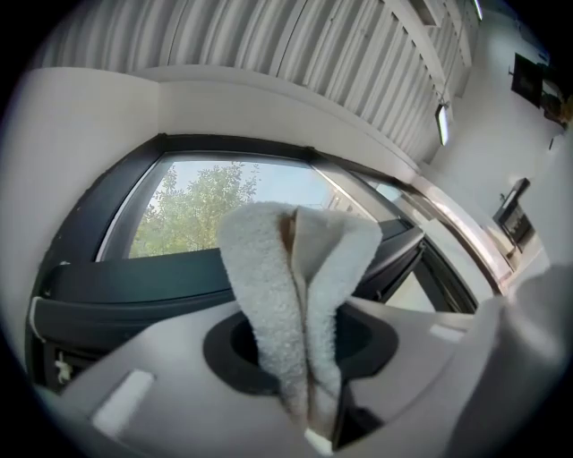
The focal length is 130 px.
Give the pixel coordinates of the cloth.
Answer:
(299,295)

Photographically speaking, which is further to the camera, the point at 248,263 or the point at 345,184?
the point at 345,184

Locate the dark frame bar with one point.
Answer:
[134,286]

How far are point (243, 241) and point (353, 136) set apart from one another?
130.1cm

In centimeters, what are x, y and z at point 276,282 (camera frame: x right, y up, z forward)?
(-0.7, -2.9, 6.7)

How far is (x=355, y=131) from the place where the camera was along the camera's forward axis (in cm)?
93.7

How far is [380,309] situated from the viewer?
0.06 metres

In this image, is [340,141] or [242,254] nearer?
[242,254]

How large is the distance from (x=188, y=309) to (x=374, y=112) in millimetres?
1787

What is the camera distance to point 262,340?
62 mm

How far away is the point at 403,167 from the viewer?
1.54 m

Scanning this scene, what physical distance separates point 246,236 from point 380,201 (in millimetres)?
590

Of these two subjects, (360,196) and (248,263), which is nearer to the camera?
(248,263)

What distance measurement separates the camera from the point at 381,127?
1124 mm

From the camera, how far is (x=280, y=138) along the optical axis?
0.76m

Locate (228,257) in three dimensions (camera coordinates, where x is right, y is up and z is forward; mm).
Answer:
(-34, -17, 70)

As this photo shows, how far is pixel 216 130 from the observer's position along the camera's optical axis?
0.58 metres

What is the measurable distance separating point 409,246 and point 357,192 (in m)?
0.39

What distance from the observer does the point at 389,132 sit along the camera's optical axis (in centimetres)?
120.2
